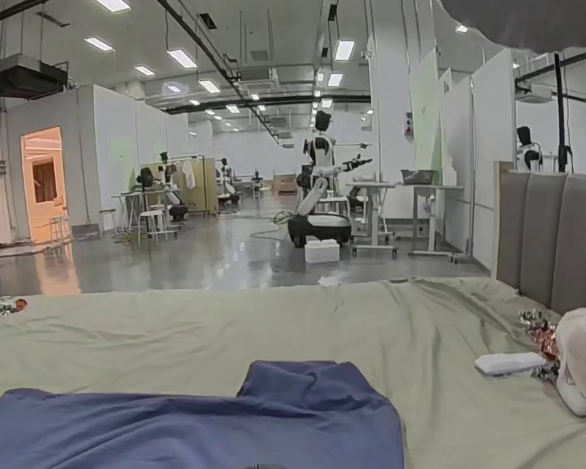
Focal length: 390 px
lens-to-point (533, 333) distance (meters)	0.7
camera range to point (555, 249) (meters)	0.8
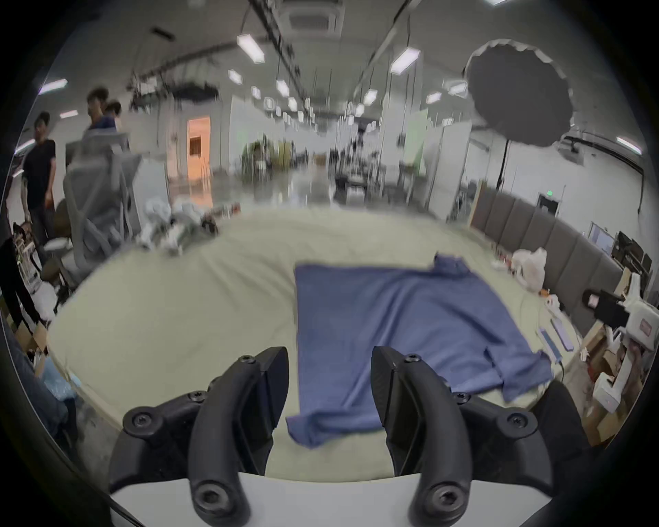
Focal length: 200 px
lens-to-point (350, 258) distance (meters)	0.6
camera range to point (291, 234) (meters)	0.7
